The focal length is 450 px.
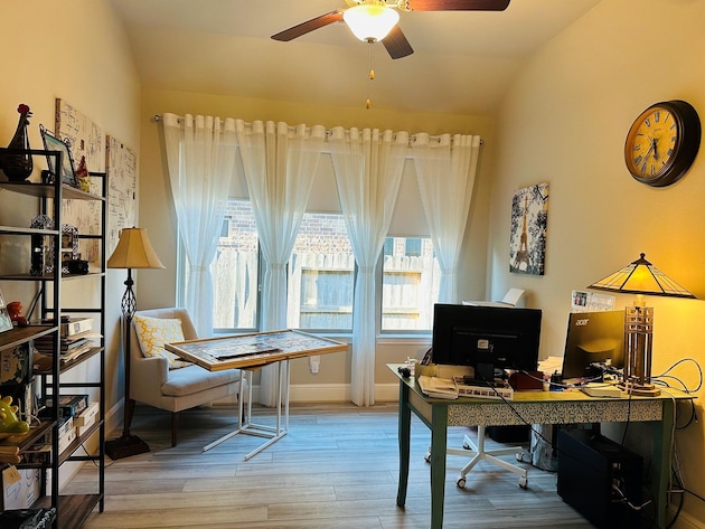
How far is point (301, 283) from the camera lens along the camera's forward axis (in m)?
4.55

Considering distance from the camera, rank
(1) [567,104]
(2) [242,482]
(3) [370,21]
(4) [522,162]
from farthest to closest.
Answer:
(4) [522,162] → (1) [567,104] → (2) [242,482] → (3) [370,21]

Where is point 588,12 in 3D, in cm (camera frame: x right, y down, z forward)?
(168, -180, 324)

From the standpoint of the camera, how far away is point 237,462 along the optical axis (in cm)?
316

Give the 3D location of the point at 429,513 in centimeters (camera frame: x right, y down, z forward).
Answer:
(44, 143, 261)

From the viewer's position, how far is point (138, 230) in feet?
10.7

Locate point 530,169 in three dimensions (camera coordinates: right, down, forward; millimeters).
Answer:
(1541, -822, 3925)

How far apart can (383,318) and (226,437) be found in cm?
193

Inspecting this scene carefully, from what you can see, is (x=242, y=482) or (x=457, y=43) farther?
(x=457, y=43)

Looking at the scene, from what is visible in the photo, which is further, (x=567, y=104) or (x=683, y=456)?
(x=567, y=104)

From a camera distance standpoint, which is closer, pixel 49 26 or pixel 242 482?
pixel 49 26

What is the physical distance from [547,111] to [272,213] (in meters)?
2.52

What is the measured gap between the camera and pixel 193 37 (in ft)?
12.3

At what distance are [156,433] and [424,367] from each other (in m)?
2.41

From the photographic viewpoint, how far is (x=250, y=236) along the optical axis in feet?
14.5

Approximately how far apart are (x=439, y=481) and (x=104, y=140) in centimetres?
315

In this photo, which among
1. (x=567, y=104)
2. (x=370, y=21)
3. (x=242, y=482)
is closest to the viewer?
(x=370, y=21)

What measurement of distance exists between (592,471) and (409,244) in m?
2.65

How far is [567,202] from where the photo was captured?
134 inches

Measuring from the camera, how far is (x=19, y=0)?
7.05 feet

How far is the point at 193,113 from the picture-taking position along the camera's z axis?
4218 mm

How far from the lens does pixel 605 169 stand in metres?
3.02

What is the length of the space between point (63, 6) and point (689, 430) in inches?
166
